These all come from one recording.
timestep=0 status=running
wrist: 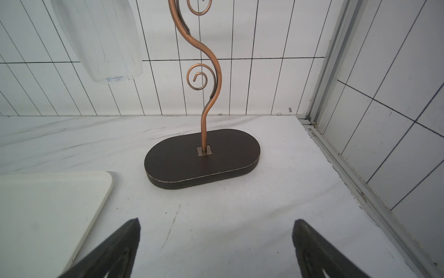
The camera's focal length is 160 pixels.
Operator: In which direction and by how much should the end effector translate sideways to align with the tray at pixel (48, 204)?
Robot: 257 mm to the left
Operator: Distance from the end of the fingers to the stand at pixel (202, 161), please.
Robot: 184 mm
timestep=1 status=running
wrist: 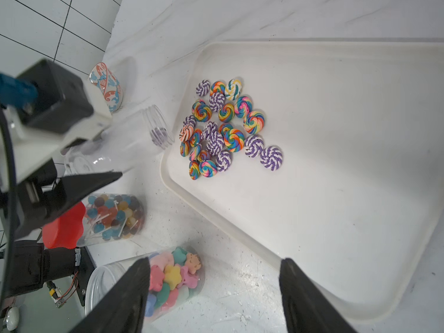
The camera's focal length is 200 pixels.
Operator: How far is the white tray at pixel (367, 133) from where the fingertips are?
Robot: 178 mm
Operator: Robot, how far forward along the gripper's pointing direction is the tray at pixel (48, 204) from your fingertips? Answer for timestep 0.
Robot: 105 mm
